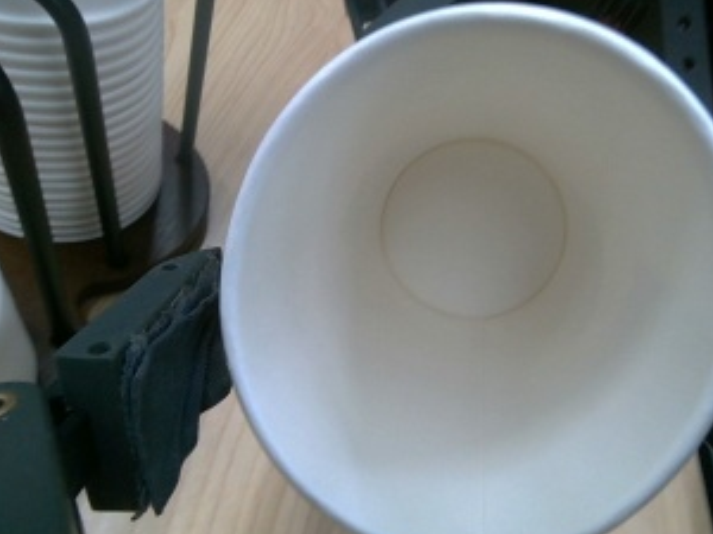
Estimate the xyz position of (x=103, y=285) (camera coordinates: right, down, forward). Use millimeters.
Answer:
(-100, 8, 209)

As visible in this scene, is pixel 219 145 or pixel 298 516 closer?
pixel 298 516

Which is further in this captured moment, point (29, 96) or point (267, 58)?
point (267, 58)

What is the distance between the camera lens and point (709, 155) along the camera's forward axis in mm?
61

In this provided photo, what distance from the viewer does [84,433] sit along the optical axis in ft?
0.22

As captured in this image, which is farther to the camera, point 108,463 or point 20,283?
point 20,283

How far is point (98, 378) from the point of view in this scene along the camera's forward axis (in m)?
0.07

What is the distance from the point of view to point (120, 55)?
158mm

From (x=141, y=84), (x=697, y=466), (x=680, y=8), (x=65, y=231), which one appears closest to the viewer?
(x=680, y=8)

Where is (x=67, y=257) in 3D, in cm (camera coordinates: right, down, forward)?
(-11.3, -0.4, 20.6)

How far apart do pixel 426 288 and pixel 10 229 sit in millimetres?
167

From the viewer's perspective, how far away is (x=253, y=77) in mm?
319

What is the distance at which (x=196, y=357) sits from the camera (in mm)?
80

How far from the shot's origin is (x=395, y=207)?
0.415ft

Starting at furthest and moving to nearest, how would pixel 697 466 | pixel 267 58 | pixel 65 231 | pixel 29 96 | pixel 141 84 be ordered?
pixel 267 58 → pixel 697 466 → pixel 65 231 → pixel 141 84 → pixel 29 96

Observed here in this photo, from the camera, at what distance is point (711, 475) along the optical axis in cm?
25.0

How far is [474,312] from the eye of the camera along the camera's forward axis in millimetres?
134

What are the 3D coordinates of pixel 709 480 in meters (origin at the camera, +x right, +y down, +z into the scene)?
(0.178, 0.108, 0.249)

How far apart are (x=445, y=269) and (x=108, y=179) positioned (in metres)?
0.11

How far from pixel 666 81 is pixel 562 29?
1.4cm

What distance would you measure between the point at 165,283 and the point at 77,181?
0.13 m

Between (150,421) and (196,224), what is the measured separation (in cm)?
17.6

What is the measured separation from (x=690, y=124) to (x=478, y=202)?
0.06 m
